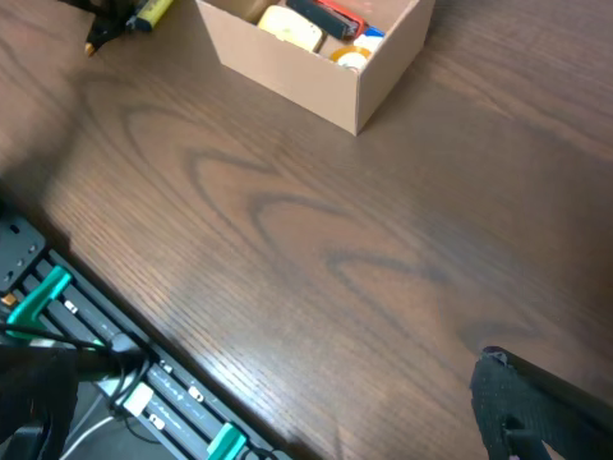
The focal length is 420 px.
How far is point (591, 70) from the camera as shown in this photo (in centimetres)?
44.6

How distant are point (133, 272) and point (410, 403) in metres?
0.29

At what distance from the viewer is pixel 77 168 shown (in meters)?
0.46

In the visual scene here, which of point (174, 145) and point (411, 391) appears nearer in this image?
point (411, 391)

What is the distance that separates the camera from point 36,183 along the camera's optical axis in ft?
1.51

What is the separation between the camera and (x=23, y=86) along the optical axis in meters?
0.51

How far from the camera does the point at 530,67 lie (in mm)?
453

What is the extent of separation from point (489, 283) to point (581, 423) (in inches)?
13.39

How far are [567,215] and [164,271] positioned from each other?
0.39m

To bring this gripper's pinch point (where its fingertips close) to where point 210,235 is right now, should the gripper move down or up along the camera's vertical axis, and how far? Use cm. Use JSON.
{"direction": "up", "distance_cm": 2.8}

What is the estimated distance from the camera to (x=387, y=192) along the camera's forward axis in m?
0.42

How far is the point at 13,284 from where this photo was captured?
386 millimetres

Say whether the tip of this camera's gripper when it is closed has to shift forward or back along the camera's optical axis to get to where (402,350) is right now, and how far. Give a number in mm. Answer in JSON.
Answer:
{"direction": "forward", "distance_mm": 280}

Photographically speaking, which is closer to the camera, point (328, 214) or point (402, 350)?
point (402, 350)

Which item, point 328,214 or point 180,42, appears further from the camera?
point 180,42

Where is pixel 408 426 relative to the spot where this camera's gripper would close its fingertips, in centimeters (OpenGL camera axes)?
(9.3, -13.0, -26.0)

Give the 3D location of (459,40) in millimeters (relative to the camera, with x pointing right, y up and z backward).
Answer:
(167, 210, -471)

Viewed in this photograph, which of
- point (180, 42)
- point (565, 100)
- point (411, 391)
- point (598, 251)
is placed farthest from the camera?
point (180, 42)

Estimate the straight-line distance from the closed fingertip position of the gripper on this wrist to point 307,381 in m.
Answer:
0.29

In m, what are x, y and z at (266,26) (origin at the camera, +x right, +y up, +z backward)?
(-0.048, 0.241, -0.486)

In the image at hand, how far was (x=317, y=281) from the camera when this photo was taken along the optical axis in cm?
39.9

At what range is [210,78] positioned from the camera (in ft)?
1.59

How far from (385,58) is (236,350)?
12.09 inches

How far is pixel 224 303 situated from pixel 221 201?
0.11 meters

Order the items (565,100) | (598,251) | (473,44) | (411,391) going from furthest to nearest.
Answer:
(473,44), (565,100), (598,251), (411,391)

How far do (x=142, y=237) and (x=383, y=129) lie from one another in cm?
28.0

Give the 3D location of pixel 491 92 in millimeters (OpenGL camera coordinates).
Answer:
(191, 143, -447)
